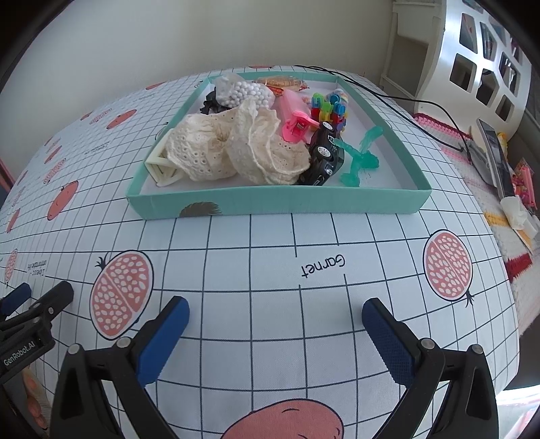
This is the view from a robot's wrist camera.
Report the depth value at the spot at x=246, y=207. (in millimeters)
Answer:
138
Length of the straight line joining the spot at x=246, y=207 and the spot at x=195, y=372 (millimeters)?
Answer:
109
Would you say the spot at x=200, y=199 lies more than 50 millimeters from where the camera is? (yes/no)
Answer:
Yes.
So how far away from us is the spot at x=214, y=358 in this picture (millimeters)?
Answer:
99
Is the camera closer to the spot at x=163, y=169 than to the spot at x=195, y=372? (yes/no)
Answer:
No.
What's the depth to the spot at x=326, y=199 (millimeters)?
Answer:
132
